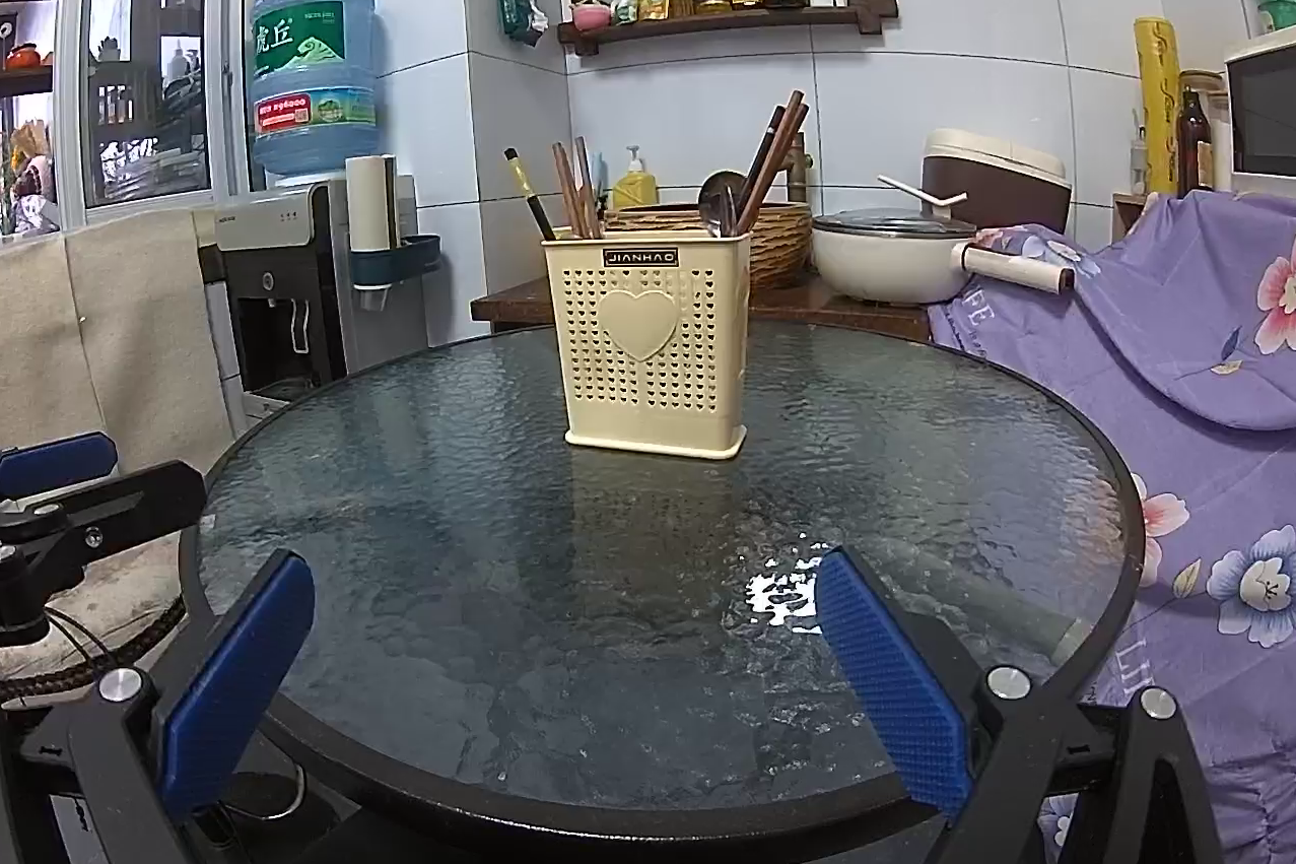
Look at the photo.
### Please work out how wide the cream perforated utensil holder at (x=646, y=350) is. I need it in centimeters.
13.6 cm

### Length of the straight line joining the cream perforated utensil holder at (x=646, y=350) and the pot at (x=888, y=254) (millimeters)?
583 mm

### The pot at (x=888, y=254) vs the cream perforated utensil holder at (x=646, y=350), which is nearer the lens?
The cream perforated utensil holder

